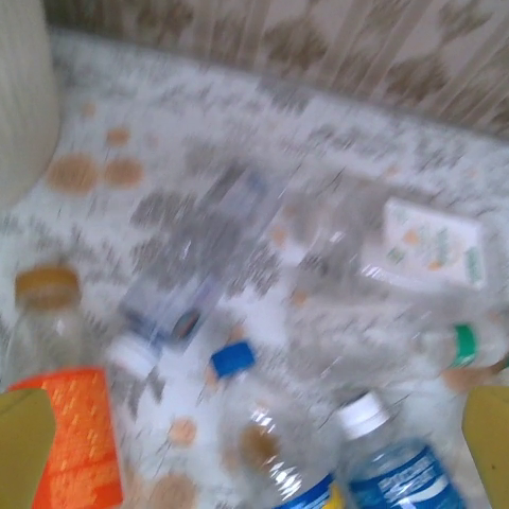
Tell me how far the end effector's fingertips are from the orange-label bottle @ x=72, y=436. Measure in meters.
I estimate 0.167 m.
